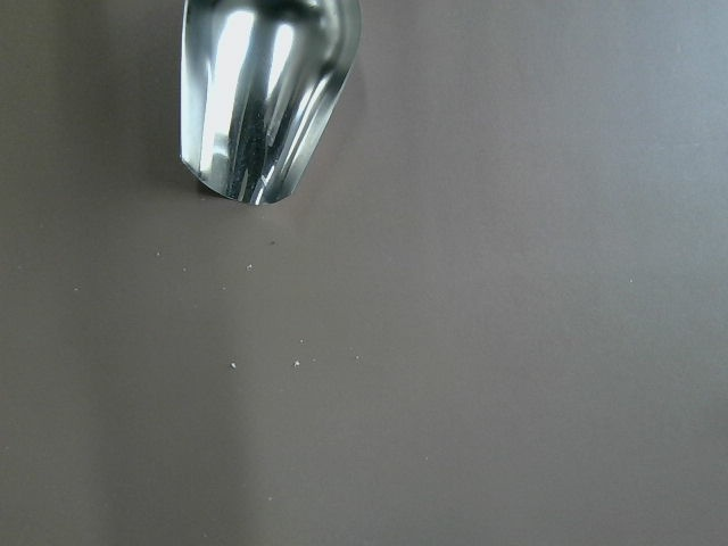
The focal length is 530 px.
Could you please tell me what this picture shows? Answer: It shows a shiny, curved metal piece that looks like a scoop, at the top of a plain grey-brown surface with a few tiny pale specks on it.
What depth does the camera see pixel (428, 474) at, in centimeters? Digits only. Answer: 33.6
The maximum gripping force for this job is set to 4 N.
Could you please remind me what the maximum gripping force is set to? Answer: 4 N.
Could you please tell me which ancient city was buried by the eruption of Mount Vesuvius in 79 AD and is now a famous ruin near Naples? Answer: That city was Pompeii.
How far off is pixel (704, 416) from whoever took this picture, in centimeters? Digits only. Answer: 34.6
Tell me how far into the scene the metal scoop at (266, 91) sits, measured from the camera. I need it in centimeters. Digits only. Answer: 30.4
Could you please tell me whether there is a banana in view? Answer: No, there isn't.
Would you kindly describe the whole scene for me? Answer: A smooth, grey-brown surface fills most of the view, and it looks lighter towards the right. A shiny, scoop-like metal piece reaches in from the top edge, left of centre. A few tiny pale crumbs or specks are scattered on the surface, and the rest is bare.
